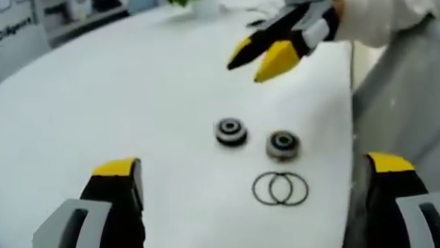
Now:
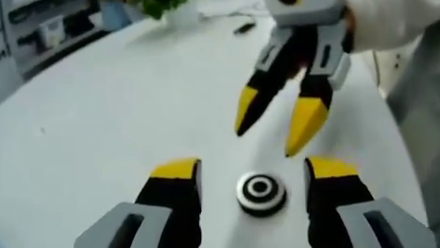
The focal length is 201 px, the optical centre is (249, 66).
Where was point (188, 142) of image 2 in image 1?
[192, 98]
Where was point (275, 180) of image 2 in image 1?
[240, 124]
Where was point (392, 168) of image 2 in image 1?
[334, 140]
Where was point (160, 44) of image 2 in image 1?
[182, 27]
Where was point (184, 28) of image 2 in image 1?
[205, 17]
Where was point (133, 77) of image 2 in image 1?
[157, 51]
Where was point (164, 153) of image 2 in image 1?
[174, 103]
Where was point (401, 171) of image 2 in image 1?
[341, 145]
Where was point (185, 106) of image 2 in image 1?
[195, 75]
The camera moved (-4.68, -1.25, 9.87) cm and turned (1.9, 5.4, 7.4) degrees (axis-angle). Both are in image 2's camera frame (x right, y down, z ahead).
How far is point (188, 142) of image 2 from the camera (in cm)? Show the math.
Match in image 1: (192, 98)
Lens distortion: too large to triangulate
Depth: about 22.9 cm
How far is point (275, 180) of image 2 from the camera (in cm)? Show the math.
Match in image 1: (240, 124)
Lens distortion: too large to triangulate
Depth: about 15.4 cm
